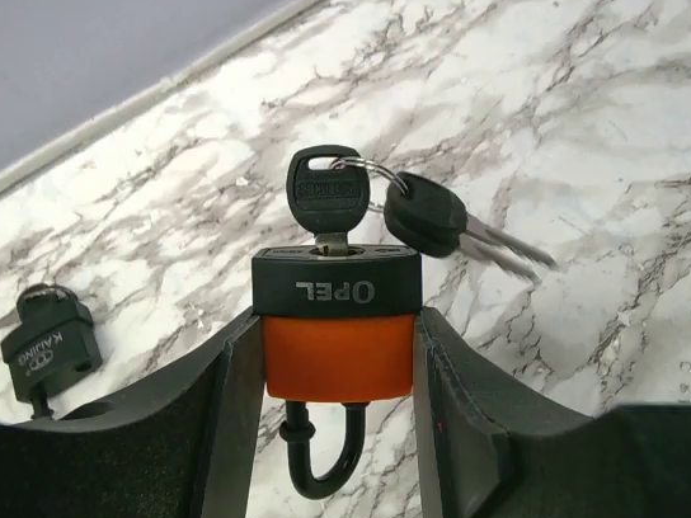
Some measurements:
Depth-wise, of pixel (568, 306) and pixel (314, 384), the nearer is pixel (314, 384).
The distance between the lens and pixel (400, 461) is 26.5 centimetres.
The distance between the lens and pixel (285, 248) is 15.1 centimetres.
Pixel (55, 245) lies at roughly 41.2 centimetres from the camera.
